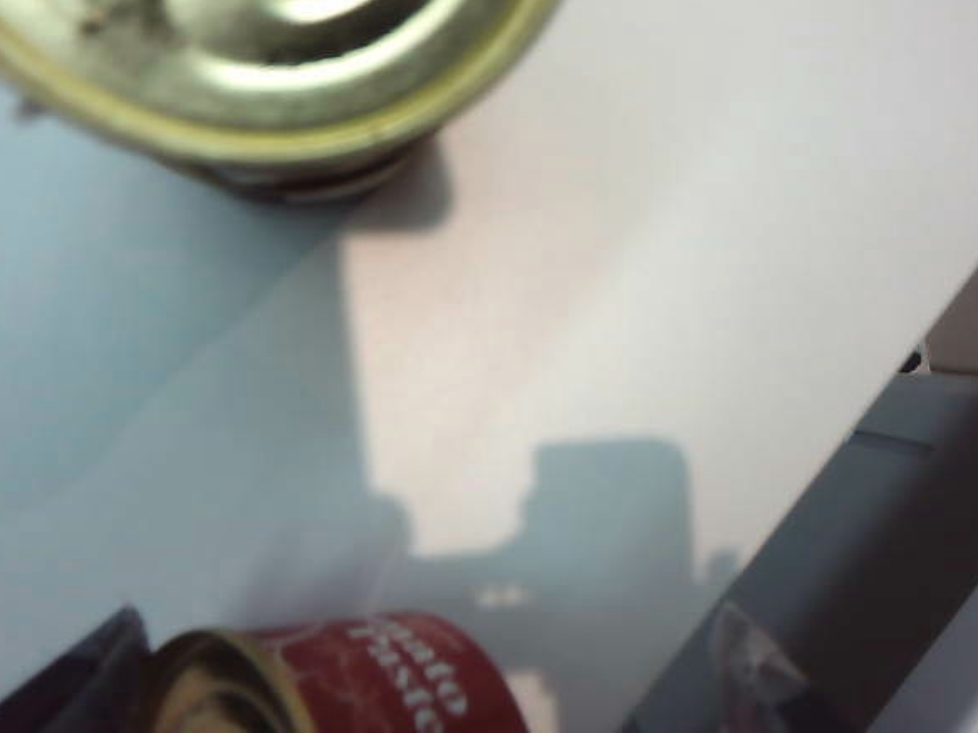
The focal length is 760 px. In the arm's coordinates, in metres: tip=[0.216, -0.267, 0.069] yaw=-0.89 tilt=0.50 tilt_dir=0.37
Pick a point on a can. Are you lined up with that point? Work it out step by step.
Can: at (284, 74)
Going straight down, the gripper lands at: (411, 534)
Offset right in the image ≈ -0.015 m
Offset up in the image ≈ 0.058 m
Image right, in the arm's axes = (cos(yaw), sin(yaw)) = (cos(-0.89), sin(-0.89)) = (0.629, -0.777)
Image up, in the arm's axes = (-sin(yaw), cos(yaw)) = (0.777, 0.629)
Move = offset right × image right + offset up × image up = -0.015 × (0.629, -0.777) + 0.058 × (0.777, 0.629) = (0.036, 0.048) m
New position = tip + move = (0.216, -0.267) + (0.036, 0.048) = (0.252, -0.219) m
Distance to move = √(0.036² + 0.048²) = 0.060 m
Lined up (within 0.02 m)? 0.060 ≥ 0.02, so no
